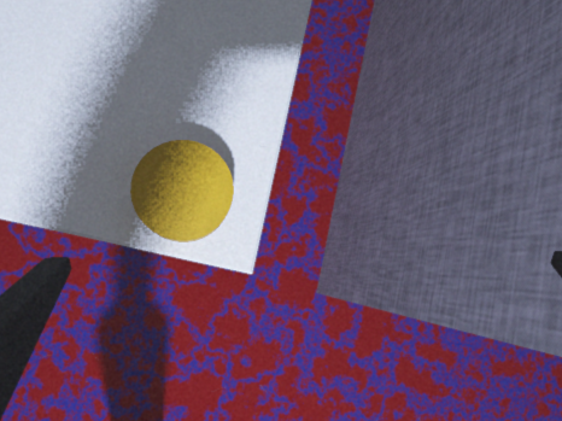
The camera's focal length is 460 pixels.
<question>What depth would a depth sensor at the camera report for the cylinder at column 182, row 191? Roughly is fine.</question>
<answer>274 millimeters</answer>
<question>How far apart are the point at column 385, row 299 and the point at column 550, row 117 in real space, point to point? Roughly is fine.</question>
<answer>327 millimeters</answer>
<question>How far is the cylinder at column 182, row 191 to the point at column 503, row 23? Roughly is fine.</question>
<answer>430 millimeters</answer>
